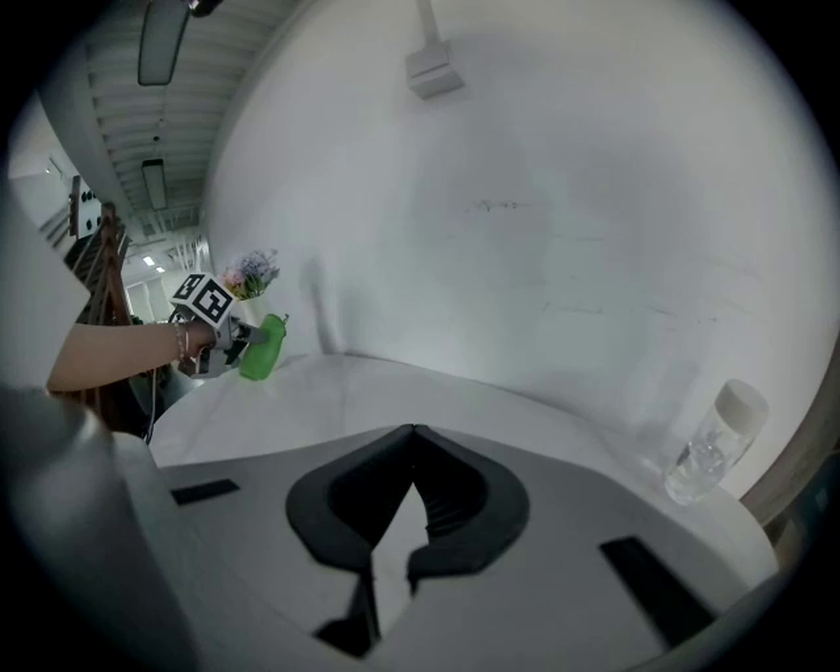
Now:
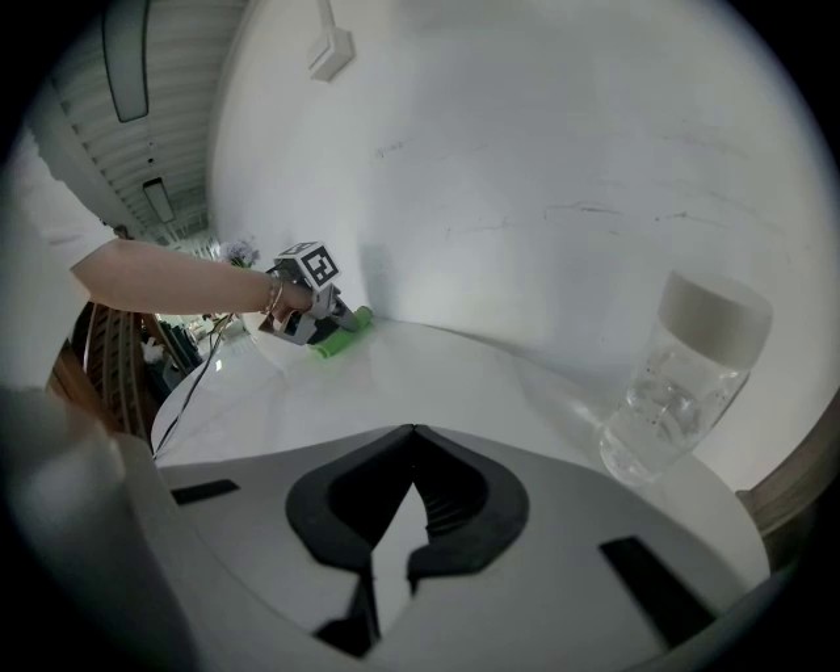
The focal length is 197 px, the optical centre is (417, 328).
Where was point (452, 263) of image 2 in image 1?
[542, 335]
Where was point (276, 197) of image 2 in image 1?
[305, 210]
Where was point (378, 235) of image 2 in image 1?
[460, 290]
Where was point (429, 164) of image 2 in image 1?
[545, 238]
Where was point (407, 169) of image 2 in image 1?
[517, 234]
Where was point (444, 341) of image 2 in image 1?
[523, 407]
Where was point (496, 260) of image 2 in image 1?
[586, 340]
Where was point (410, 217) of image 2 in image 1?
[507, 282]
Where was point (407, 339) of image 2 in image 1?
[483, 403]
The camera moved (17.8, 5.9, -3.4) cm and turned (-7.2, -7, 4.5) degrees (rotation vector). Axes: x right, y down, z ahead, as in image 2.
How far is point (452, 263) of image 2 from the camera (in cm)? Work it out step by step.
Match in image 1: (542, 335)
Lens distortion: too large to triangulate
Estimated depth ≈ 29.0 cm
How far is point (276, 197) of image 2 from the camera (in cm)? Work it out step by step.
Match in image 1: (305, 210)
Lens distortion: too large to triangulate
Estimated depth ≈ 50.5 cm
